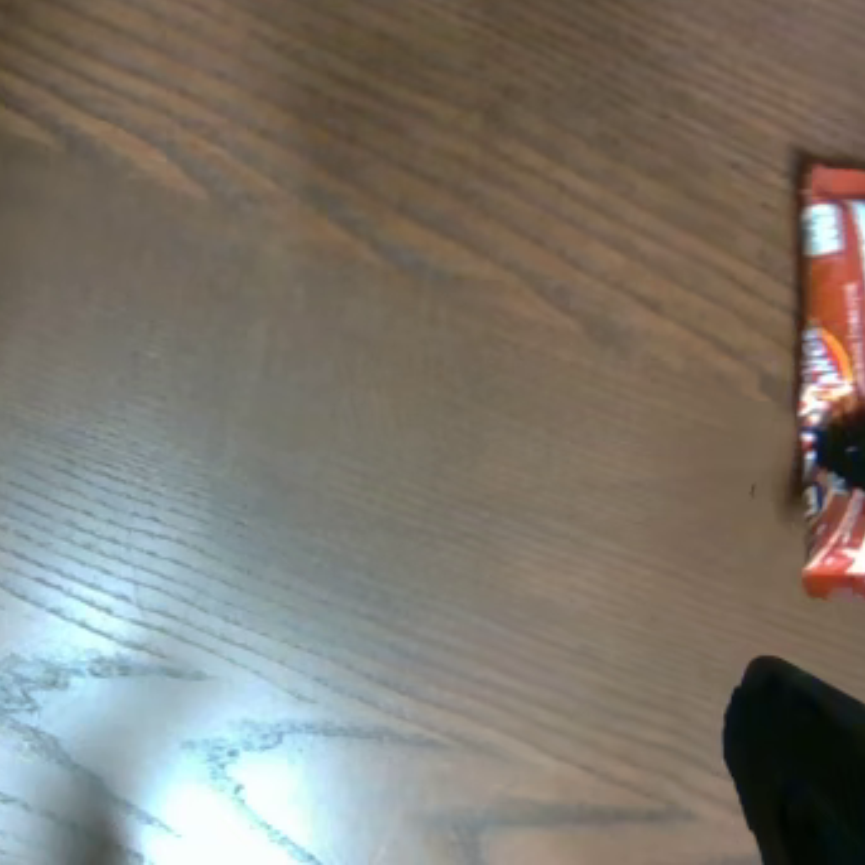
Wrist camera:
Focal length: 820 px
[request] How far ahead of your fingertips is the white barcode label located at column 823, row 220, counting only the way the gripper faces? Give it in cm.
[reply] 26.2 cm.
[request] Does the white barcode label located at column 823, row 220 lie left or right of the jaws?
[reply] Right.
